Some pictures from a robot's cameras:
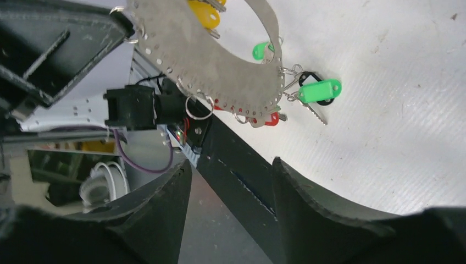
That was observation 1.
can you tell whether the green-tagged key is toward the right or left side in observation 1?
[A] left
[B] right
B
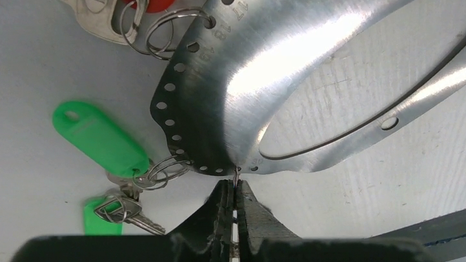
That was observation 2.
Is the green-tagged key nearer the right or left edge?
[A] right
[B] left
B
